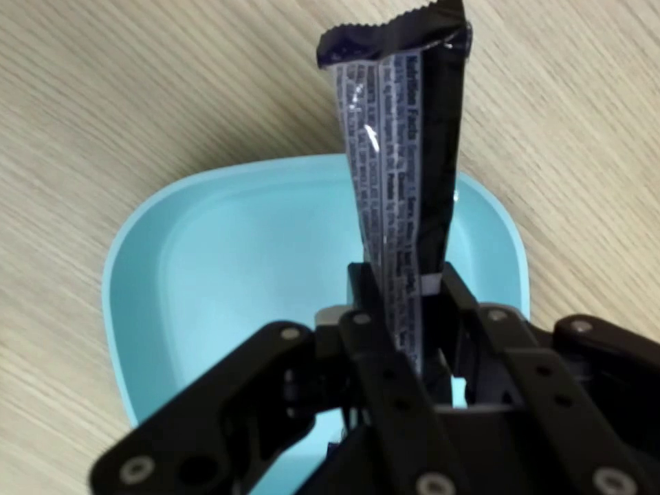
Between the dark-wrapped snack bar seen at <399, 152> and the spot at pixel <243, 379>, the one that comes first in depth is the spot at pixel <243, 379>.
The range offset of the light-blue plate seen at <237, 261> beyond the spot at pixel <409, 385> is 0.143 m.
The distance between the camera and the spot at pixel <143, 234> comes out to 0.221 m.
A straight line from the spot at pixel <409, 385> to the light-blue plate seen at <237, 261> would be 0.156 m long.
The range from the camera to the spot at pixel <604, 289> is 0.256 m.
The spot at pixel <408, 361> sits 0.103 m from the camera.
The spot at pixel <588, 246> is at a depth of 0.247 m.
